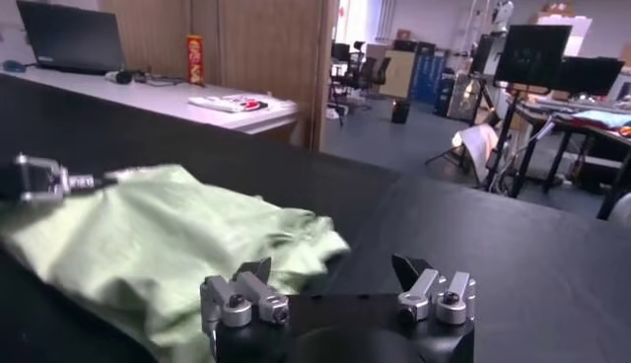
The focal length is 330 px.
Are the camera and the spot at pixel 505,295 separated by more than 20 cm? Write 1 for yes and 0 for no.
1
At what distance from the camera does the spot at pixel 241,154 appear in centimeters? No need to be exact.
66 cm
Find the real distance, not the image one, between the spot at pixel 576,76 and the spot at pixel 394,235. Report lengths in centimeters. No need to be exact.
386 cm
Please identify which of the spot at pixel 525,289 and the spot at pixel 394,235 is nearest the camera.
The spot at pixel 525,289
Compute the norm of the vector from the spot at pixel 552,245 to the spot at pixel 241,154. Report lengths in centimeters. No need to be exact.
55 cm
